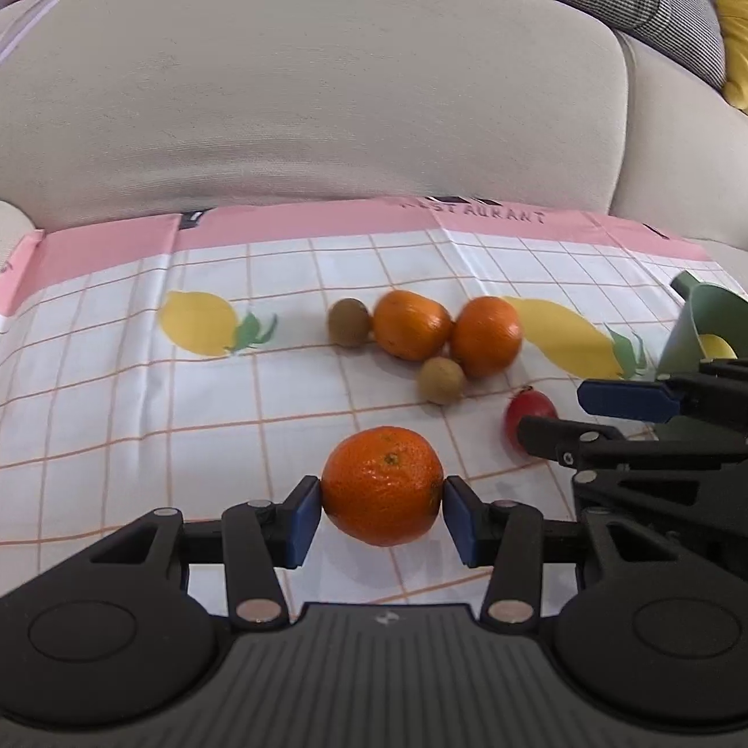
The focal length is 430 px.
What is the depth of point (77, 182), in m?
0.327
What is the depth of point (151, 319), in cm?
25.2
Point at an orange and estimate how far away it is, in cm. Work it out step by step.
Pixel: (382, 479)
Edge pixels: (321, 478), (441, 493)
Span in pixels = √((441 - 321)² + (493 - 478)²) = 121 px
Physical span ≈ 4.1 cm
Distance from the camera = focal length × physical span / span in pixels = 430 × 4.1 / 121 = 14.6 cm
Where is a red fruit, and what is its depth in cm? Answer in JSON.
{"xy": [529, 401], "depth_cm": 22.7}
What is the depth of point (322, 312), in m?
0.276
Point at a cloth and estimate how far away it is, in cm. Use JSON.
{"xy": [75, 419], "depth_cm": 20.5}
